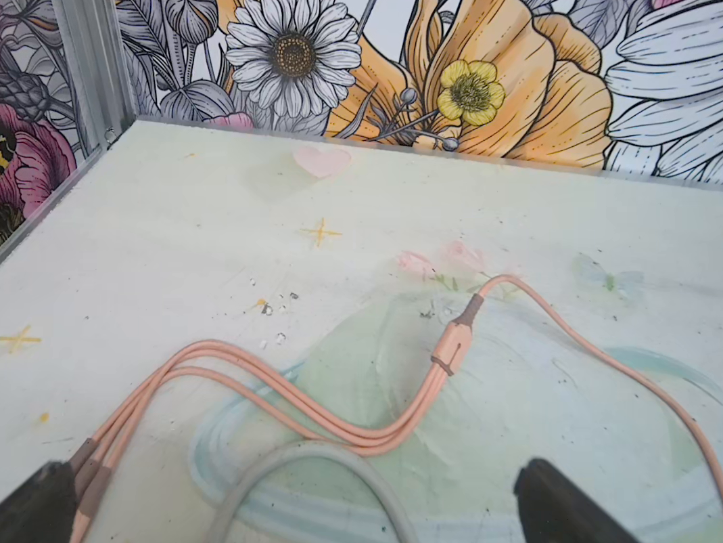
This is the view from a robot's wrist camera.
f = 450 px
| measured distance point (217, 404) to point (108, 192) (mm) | 201 |
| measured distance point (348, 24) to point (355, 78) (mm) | 46 |
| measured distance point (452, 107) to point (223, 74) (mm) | 227 |
